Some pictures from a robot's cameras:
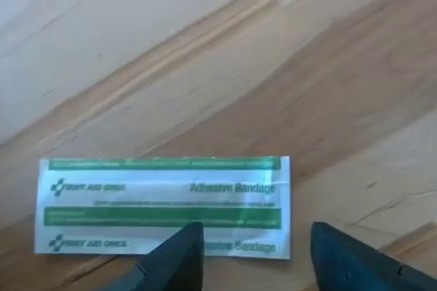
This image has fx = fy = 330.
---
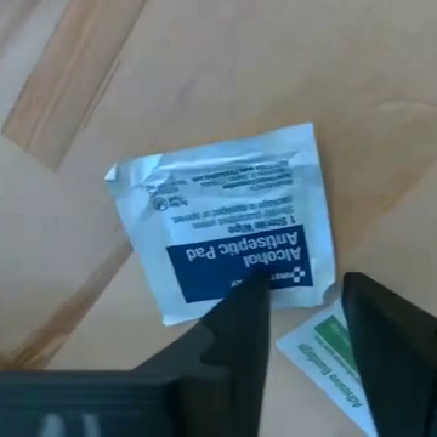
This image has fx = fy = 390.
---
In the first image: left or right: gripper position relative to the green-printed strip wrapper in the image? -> Right.
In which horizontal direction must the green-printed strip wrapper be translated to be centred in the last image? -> Left.
